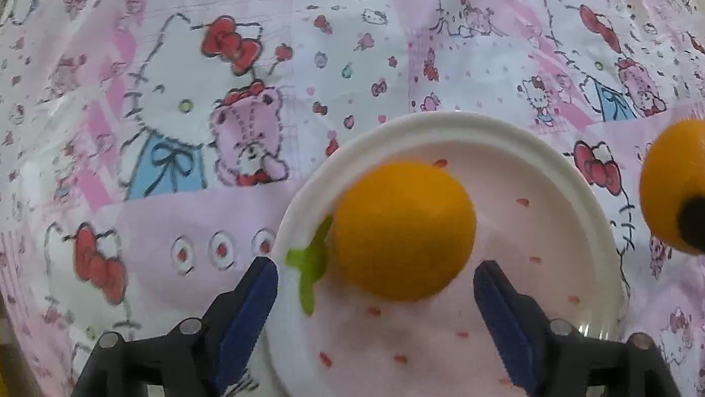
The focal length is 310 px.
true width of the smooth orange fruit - 0.061 meters
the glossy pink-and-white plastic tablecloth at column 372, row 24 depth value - 0.180 meters
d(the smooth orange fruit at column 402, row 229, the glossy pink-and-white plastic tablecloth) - 0.134 meters
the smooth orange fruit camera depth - 0.117 meters
